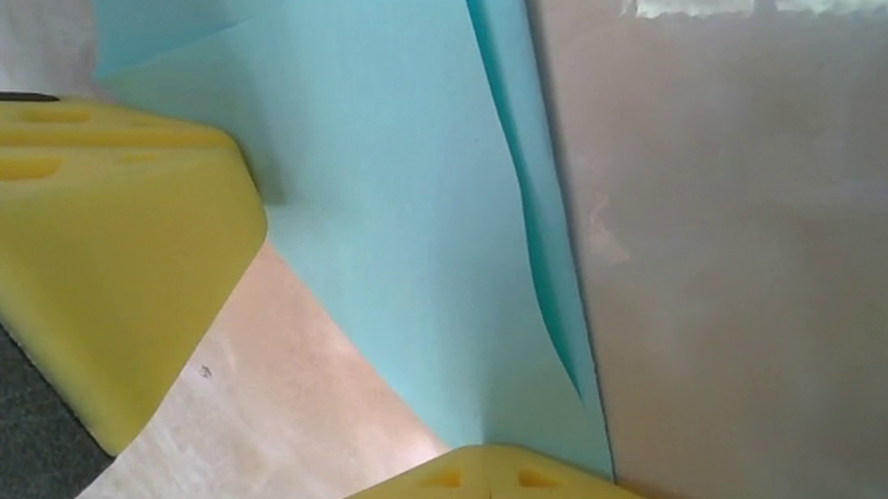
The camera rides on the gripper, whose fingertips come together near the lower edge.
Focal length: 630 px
**Question:** Where is the paper seen at (350, 89) left-right relative to the gripper fingers, and how far?
**Answer:** left: 1.9 cm

**Question:** Please report the distance between the lens and the paper seen at (350, 89).
**Answer:** 8.4 cm

